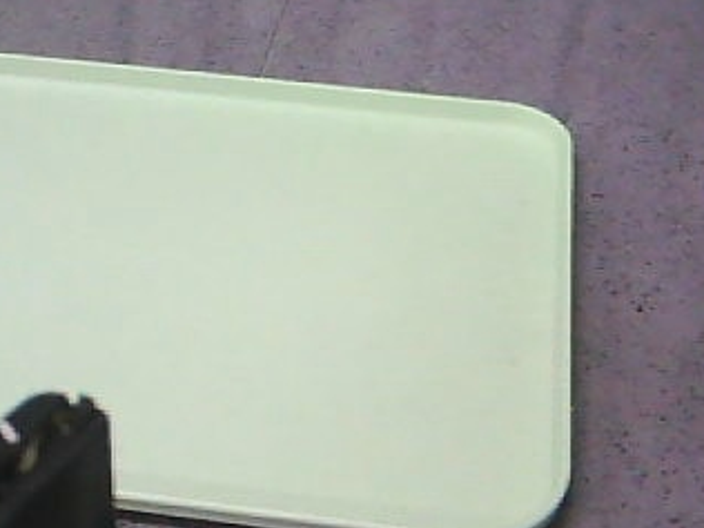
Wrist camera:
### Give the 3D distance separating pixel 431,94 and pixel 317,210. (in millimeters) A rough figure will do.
129 mm

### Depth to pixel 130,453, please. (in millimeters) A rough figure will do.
382 mm

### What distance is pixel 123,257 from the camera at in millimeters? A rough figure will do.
458 mm

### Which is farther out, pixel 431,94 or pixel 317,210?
pixel 431,94

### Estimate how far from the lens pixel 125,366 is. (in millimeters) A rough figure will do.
411 mm

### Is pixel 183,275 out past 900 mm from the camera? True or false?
false

